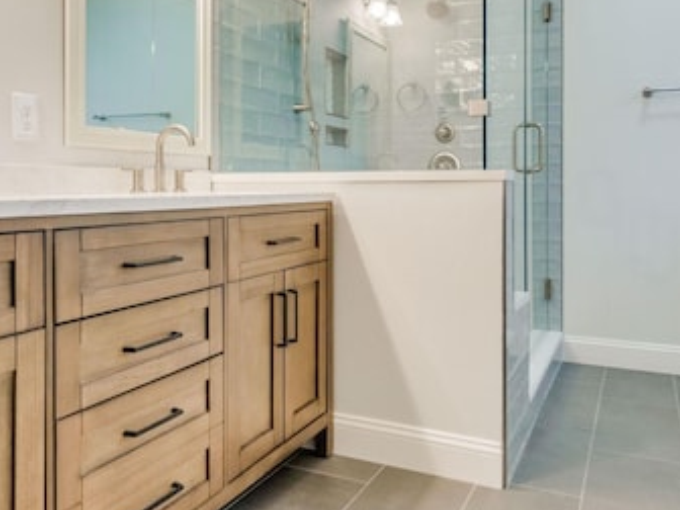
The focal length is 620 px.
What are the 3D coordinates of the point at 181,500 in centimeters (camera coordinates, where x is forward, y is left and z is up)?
(143, 36, -55)

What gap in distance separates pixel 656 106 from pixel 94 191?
2629 mm

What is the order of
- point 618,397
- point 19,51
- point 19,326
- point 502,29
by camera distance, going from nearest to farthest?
point 19,326
point 19,51
point 502,29
point 618,397

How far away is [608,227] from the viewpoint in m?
3.17

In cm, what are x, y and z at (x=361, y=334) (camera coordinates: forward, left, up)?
(208, -7, -26)

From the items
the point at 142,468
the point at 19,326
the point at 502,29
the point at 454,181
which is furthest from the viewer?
the point at 502,29

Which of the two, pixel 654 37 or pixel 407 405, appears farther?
pixel 654 37

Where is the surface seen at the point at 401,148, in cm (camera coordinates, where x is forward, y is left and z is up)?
(240, -24, 42)

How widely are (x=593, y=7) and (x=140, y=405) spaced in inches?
115

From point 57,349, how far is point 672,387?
2.71 meters

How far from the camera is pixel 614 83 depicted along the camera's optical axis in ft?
10.1

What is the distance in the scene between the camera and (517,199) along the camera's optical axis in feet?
7.27

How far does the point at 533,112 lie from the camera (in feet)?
9.87

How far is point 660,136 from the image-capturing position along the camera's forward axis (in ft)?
9.93

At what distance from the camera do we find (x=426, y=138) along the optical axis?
2343 millimetres

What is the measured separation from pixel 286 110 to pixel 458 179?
93 centimetres

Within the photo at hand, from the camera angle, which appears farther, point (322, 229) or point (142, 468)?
point (322, 229)

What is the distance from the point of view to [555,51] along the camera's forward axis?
10.4 ft

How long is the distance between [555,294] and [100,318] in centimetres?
258

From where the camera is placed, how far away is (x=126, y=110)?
6.36 feet

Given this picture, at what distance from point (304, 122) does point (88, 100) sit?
94cm

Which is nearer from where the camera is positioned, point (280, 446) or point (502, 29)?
point (280, 446)

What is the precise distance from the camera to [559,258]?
10.7ft
